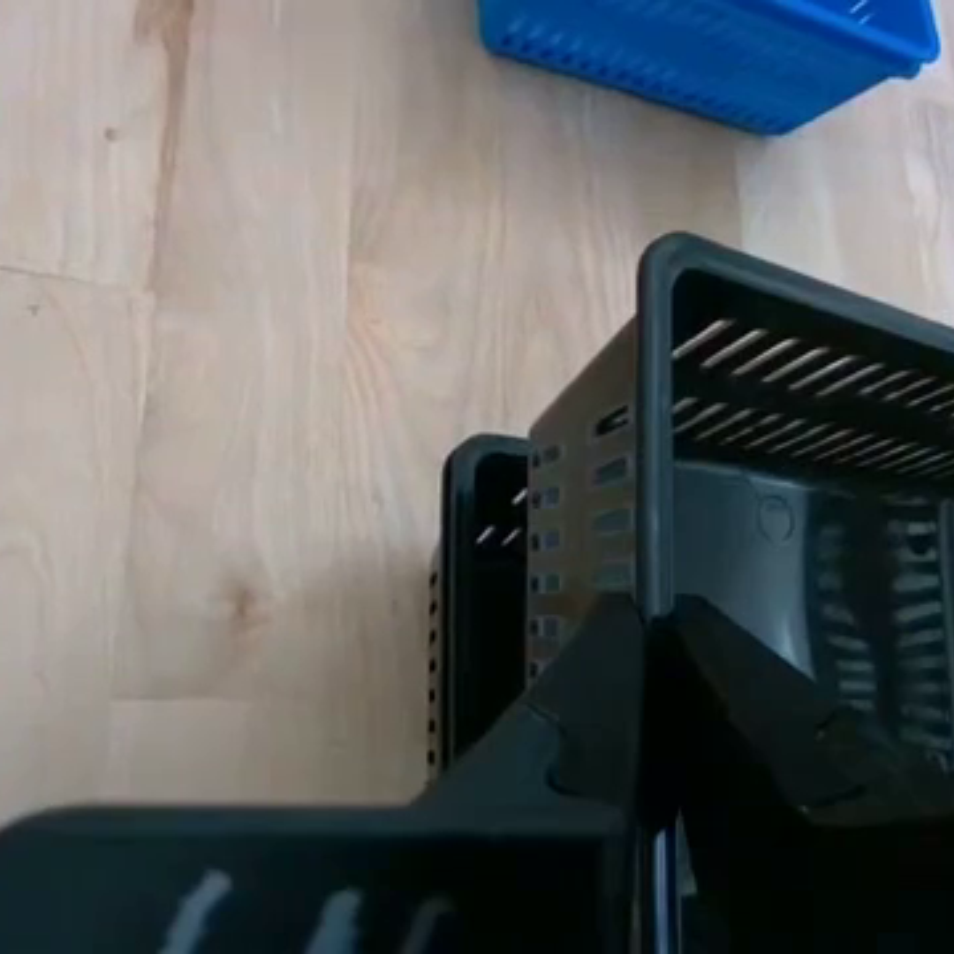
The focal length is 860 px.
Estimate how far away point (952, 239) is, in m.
0.36
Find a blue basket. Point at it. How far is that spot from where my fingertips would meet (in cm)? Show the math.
Where the fingertips would meet: at (645, 628), depth: about 10.9 cm
Blue basket: at (756, 64), depth: about 27.1 cm
Ahead = object depth - fingertip depth = 27.1 - 10.9 = 16.2 cm
Right of the fingertips: about 5.1 cm
Down from the fingertips: about -15.1 cm
Distance = sqrt(ahead^2 + right^2 + down^2) = sqrt(16.2^2 + 5.1^2 + (-15.1)^2) = 22.7 cm
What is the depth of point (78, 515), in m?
0.18
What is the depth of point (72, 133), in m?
0.20
